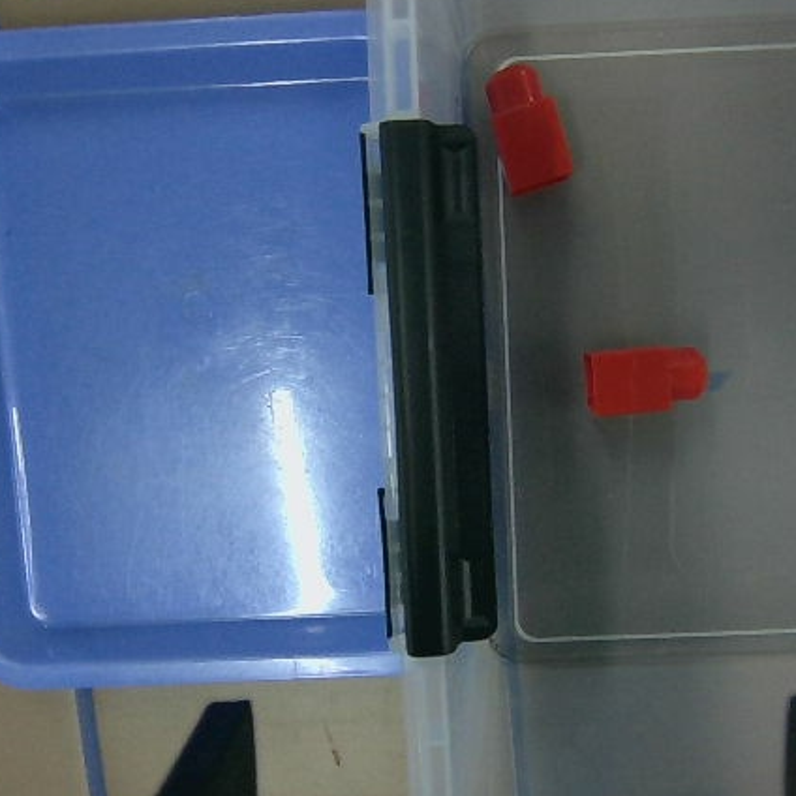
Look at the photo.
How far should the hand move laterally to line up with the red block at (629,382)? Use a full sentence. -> The side-to-side move that centers the gripper on the red block at (629,382) is 71 mm to the right.
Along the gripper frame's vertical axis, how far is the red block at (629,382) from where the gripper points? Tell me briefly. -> The gripper should go 36 mm up.
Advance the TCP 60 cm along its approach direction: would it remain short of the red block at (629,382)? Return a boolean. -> false
